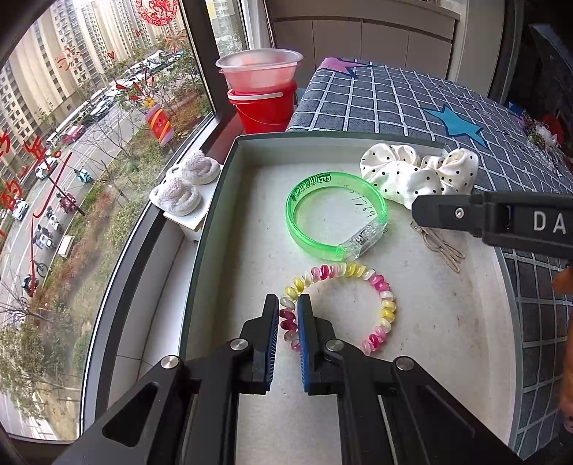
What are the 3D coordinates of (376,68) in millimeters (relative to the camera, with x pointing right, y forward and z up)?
(210, 403, 395)

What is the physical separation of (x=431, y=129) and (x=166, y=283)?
0.928 m

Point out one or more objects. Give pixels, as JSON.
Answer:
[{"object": "coil bracelet", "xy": [340, 308]}]

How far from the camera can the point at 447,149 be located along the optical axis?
0.555 feet

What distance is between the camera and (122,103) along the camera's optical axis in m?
0.513

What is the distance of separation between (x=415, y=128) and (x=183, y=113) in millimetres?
960

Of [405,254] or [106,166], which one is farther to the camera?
[106,166]

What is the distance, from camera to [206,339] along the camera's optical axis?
12.0 cm

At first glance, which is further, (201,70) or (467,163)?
(201,70)

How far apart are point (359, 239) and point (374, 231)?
0.048 feet

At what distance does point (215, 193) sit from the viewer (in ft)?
0.511

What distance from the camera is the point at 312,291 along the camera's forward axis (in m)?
0.140

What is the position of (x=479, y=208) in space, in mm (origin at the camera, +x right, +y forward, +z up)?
(85, 72, 12)

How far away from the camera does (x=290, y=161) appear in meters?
0.209

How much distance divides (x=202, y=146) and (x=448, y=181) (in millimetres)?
1006

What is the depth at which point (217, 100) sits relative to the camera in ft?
3.358

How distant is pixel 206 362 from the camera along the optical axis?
70 millimetres

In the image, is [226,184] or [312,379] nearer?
[312,379]
